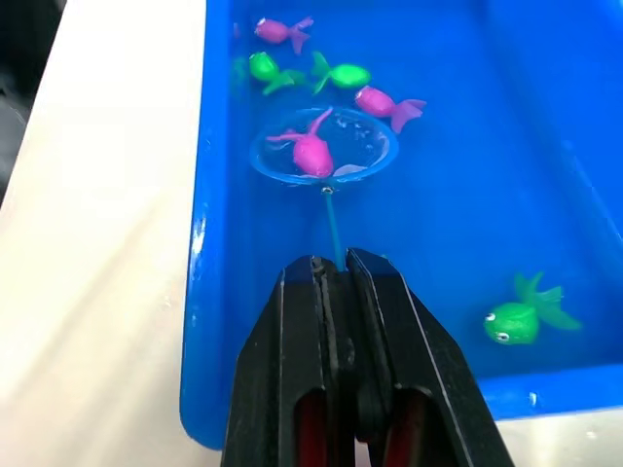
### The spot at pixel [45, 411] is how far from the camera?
The camera is 16.7 cm from the spot at pixel [45, 411].

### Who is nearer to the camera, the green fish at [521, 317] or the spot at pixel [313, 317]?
The spot at pixel [313, 317] is nearer the lens.

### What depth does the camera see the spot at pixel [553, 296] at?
It's roughly 16.5 cm from the lens.

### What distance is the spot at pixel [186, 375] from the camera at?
Approximately 9.4 cm.

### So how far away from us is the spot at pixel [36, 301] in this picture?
19.0 cm, roughly.

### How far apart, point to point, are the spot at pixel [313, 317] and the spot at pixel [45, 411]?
Just about 16.9 cm.

